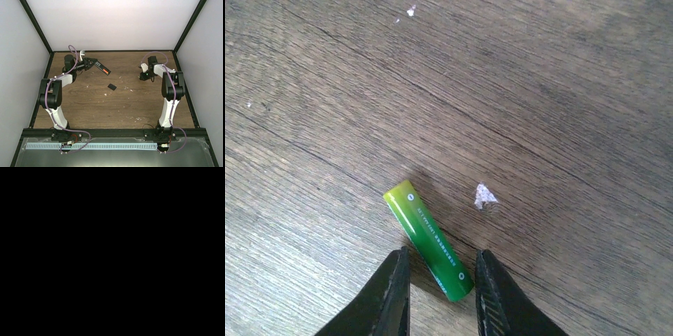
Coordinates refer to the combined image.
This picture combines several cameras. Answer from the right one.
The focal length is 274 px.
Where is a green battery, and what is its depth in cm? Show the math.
Position in the image: (426, 237)
Edges: (394, 187), (465, 296)
Size in the image = √((465 - 394)² + (296 - 187)²) = 130 px
Real size ≈ 4.3 cm
Distance = focal length × real size / size in the image = 274 × 4.3 / 130 = 9.1 cm
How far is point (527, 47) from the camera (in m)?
0.090
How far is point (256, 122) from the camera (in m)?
0.102
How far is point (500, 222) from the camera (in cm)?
9.5
